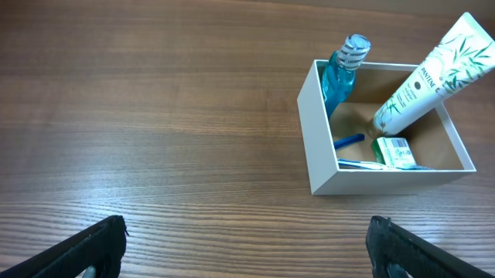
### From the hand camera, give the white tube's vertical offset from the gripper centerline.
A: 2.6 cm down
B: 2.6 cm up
B: 2.6 cm up

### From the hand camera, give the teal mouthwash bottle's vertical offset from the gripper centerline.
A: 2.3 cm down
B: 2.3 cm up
B: 2.3 cm up

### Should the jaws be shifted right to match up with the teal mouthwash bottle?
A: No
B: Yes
B: Yes

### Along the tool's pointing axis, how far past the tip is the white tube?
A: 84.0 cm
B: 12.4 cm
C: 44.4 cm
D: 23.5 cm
D: 23.5 cm

